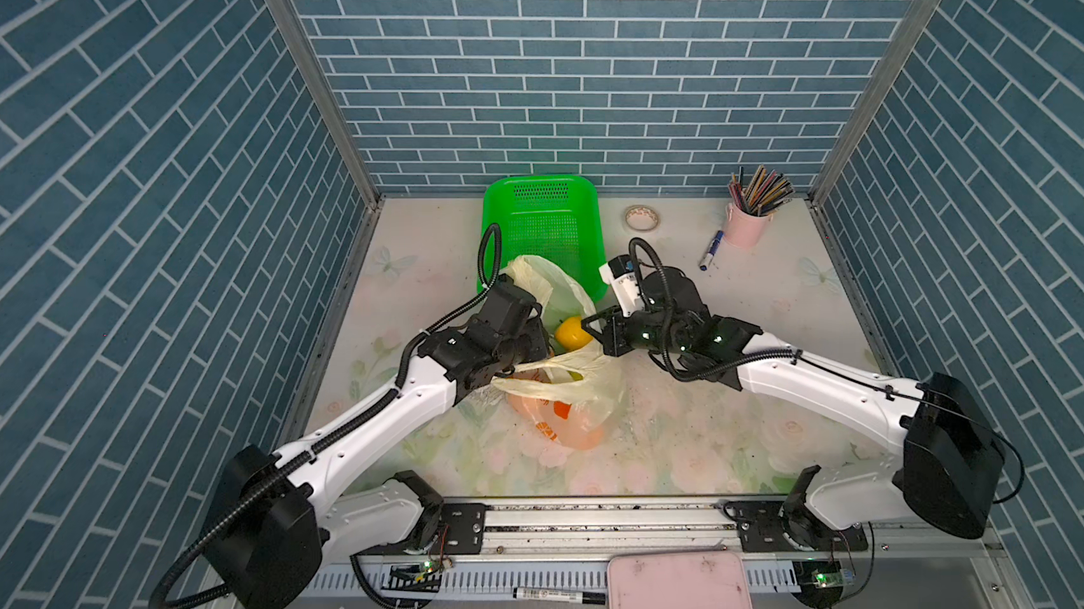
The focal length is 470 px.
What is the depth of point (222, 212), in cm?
74.6
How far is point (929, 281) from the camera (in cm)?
88.2
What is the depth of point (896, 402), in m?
0.460
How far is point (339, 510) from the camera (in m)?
0.520
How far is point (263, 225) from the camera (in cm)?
83.9
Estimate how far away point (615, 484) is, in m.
0.801
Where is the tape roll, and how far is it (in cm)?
(642, 219), 118.5 cm
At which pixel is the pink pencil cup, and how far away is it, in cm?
(743, 231), 109.9 cm
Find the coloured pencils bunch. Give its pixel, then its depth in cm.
(765, 191), 106.3 cm
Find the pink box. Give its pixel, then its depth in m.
(628, 574), 0.692 m
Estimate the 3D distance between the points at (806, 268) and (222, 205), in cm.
116.5
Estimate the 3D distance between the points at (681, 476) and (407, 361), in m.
0.538
